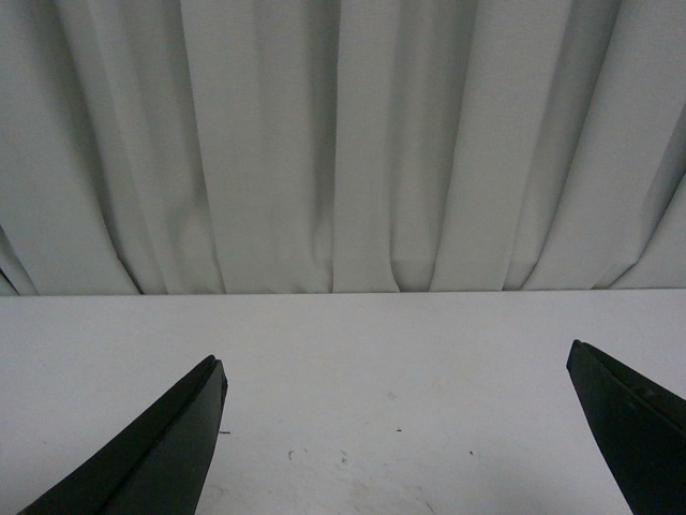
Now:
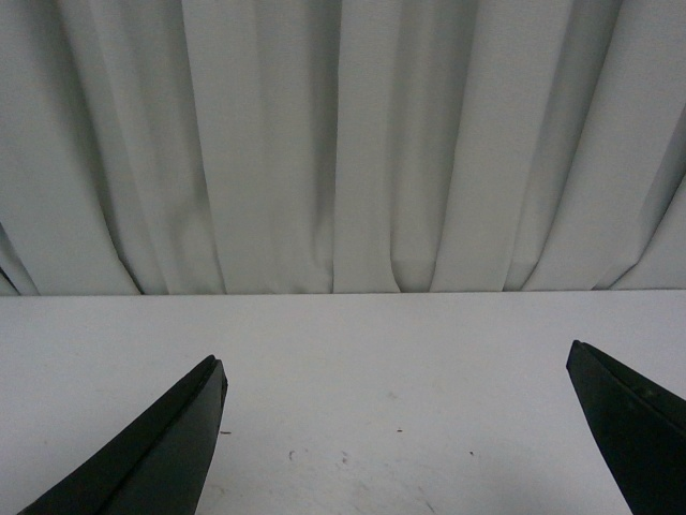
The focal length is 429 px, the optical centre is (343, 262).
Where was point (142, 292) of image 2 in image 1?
[141, 292]
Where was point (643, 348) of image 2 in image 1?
[643, 347]
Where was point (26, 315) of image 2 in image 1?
[25, 316]
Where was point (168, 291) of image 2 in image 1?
[168, 291]
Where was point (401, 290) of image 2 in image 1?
[400, 289]
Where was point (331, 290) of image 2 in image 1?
[331, 289]
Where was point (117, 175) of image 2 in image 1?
[116, 175]
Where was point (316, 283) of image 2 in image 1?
[316, 283]
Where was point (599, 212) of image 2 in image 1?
[599, 212]
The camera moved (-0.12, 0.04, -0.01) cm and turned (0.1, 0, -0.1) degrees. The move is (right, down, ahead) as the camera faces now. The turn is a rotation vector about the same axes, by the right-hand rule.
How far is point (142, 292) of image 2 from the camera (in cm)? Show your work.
Same point in image 1: (141, 292)
Lens distortion: small
Corrected for the turn = (141, 292) rotated by (-0.1, 0, 0.1) degrees = (141, 292)
Parallax in x = 141 − 142 = -1 px, too small to triangulate
Estimated depth ≈ 59.5 cm
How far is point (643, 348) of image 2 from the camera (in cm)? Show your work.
Same point in image 1: (643, 347)
Lens distortion: small
Corrected for the turn = (643, 347) rotated by (-0.1, 0, 0.1) degrees = (643, 348)
Parallax in x = 643 − 643 = 0 px, too small to triangulate
Estimated depth ≈ 49.6 cm
